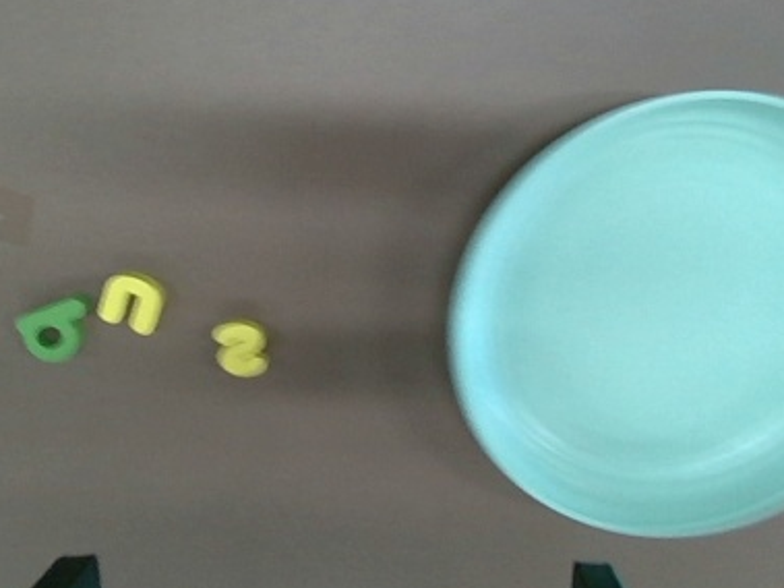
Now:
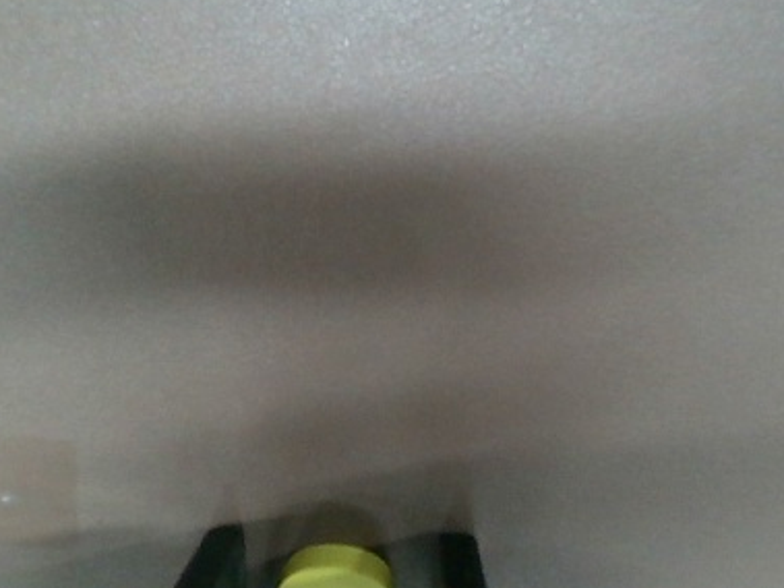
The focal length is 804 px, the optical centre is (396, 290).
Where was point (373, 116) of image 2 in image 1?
[190, 93]
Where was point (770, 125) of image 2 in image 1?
[351, 137]
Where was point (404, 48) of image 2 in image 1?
[207, 69]
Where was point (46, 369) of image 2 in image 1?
[30, 163]
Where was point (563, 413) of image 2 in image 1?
[248, 236]
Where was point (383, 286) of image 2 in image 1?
[182, 163]
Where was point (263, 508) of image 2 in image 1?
[112, 247]
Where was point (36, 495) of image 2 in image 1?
[13, 218]
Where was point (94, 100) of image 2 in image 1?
[76, 56]
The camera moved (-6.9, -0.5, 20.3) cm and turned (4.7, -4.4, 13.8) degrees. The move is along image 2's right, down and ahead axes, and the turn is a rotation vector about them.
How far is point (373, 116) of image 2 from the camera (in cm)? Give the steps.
Match in image 1: (190, 93)
Lens distortion: small
With the camera's turn undone = (190, 93) rotated by (-4.7, 4.4, -13.8) degrees = (225, 209)
Parallax in x = 225 - 373 = -148 px
Pixels from centre = 225 - 396 = -171 px
Depth = (focal length * move right - pixels from centre * move ahead) / parallax = (804 * (-6.9) - (-171) * 20.3) / (-148) = (-5547.6 - (-3471.3)) / (-148) = -2076.3 / (-148) = 14.0 cm
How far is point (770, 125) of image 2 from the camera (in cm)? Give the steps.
Match in image 1: (351, 137)
Lens distortion: small
With the camera's turn undone = (351, 137) rotated by (-4.7, 4.4, -13.8) degrees = (386, 212)
Parallax in x = 386 - 770 = -384 px
Pixels from centre = 386 - 396 = -10 px
Depth = (focal length * move right - pixels from centre * move ahead) / parallax = (804 * (-6.9) - (-10) * 20.3) / (-384) = (-5547.6 - (-203)) / (-384) = -5344.6 / (-384) = 13.9 cm
